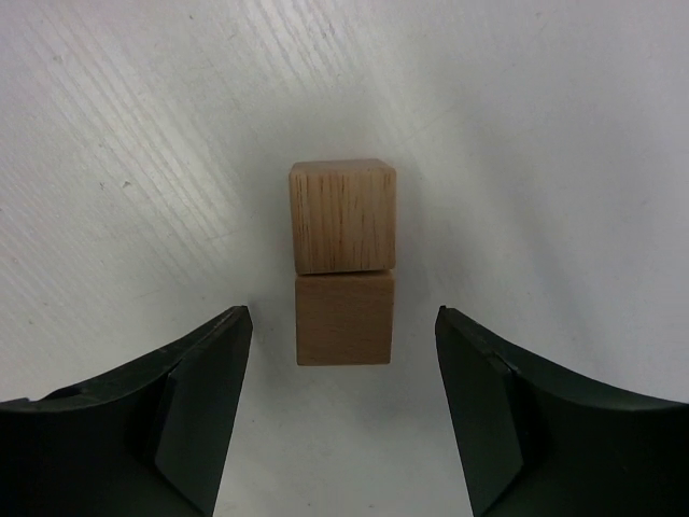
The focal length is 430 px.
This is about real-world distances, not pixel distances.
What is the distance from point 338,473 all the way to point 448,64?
0.167m

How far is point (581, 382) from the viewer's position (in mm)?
78

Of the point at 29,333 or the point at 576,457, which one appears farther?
the point at 29,333

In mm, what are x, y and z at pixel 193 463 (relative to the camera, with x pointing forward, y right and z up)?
(97, -34, -48)

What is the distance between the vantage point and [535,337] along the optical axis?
168 millimetres

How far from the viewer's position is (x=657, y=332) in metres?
0.171

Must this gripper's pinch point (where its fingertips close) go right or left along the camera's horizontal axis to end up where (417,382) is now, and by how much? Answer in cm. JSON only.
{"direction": "right", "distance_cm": 3.1}

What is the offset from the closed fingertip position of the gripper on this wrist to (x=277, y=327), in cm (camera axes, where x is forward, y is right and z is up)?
(1.1, -2.4, -0.6)

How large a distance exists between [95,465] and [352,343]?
0.080 m

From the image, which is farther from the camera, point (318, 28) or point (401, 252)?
point (401, 252)

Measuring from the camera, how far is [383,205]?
118 mm

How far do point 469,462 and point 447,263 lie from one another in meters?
0.069

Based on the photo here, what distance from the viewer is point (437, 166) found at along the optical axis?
14.5 centimetres

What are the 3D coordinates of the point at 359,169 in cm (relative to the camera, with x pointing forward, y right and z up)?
(11.8, 0.5, 2.4)

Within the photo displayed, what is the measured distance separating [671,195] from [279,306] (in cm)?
14.9

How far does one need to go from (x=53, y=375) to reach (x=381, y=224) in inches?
5.47

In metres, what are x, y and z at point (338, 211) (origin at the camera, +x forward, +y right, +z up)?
(0.118, -0.001, 0.012)

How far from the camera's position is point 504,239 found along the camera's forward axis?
154 millimetres

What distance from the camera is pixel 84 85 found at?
0.130m

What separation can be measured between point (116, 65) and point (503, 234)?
14.0 cm

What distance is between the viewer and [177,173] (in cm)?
14.0

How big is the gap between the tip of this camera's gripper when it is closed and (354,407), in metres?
0.048

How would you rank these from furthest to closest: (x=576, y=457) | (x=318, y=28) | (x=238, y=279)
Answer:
(x=238, y=279), (x=318, y=28), (x=576, y=457)

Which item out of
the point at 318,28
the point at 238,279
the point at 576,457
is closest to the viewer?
the point at 576,457

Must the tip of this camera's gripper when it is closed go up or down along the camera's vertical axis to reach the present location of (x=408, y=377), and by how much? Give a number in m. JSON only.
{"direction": "down", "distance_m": 0.028}

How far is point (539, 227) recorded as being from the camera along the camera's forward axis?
0.154 m
